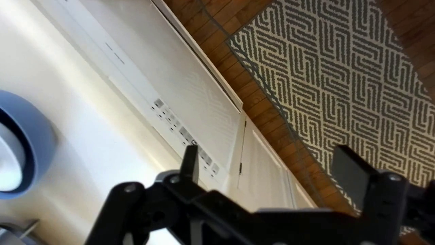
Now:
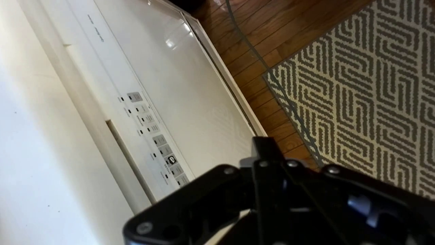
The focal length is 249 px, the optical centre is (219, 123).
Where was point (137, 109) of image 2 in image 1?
[163, 113]
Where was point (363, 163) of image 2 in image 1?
[313, 106]
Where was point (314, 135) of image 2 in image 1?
[274, 89]
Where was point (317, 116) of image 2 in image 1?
[275, 73]
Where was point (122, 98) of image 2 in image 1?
[153, 107]
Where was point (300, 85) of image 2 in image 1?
[259, 47]
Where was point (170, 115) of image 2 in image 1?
[180, 108]
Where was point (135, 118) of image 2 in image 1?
[165, 120]
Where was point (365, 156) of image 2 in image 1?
[313, 100]
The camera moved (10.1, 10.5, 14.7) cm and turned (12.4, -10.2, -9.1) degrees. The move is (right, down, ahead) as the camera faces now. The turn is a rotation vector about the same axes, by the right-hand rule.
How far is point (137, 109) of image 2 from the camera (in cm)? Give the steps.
Match in image 1: (163, 113)
Lens distortion: small
With the camera's turn undone = (163, 113) rotated by (-12.4, 10.2, 9.1) degrees = (206, 162)
Parallax in x = 206 - 137 = 69 px
Pixels from centre = 206 - 219 = -13 px
Depth = (focal length * move right - pixels from centre * move ahead) / parallax = (249 * 10.1 - (-13) * 14.7) / 69 = (2514.9 - (-191.1)) / 69 = 2706 / 69 = 39.2 cm
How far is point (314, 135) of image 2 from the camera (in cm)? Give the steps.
Match in image 1: (274, 89)
Lens distortion: small
With the camera's turn undone = (274, 89) rotated by (-12.4, 10.2, 9.1) degrees = (323, 156)
Parallax in y = 156 - 135 = 21 px
Pixels from centre = 156 - 123 = 33 px
Depth = (focal length * move down - pixels from centre * move ahead) / parallax = (249 * 10.5 - 33 * 14.7) / 21 = (2614.5 - 485.1) / 21 = 2129.4 / 21 = 101.4 cm
